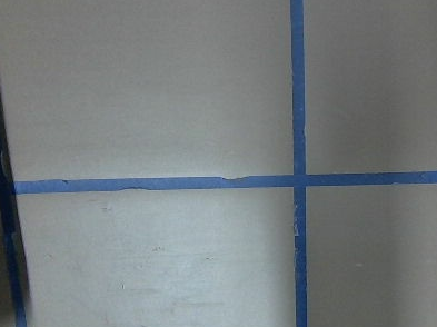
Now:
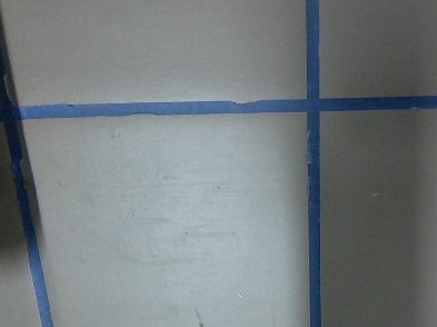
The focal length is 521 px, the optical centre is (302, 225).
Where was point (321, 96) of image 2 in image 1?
[307, 171]
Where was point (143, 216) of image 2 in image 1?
[132, 287]
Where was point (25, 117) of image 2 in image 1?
[19, 192]
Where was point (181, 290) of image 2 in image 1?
out of view
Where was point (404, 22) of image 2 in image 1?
[384, 105]
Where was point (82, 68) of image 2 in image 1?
[78, 146]
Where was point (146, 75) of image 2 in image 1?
[139, 152]
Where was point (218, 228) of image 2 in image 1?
[206, 298]
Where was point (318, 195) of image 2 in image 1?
[304, 265]
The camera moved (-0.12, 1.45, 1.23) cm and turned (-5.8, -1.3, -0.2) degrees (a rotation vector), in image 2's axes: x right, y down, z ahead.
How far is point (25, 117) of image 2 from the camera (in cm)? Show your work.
Match in image 1: (19, 192)
Lens distortion: small
With the camera's turn undone = (19, 192) rotated by (5.8, 1.3, 0.2) degrees = (31, 138)
Disparity in y = 138 - 117 = 21 px
Pixels from centre = 138 - 225 = -87 px
Depth = (focal length * move down - pixels from centre * move ahead) / disparity = (521 * 1.45 - (-87) * 1.23) / 21 = (755.45 - (-107.01)) / 21 = 862.46 / 21 = 41.1 cm
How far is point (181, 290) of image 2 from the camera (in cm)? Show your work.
Match in image 1: out of view, so can't triangulate
Depth: about 44.9 cm
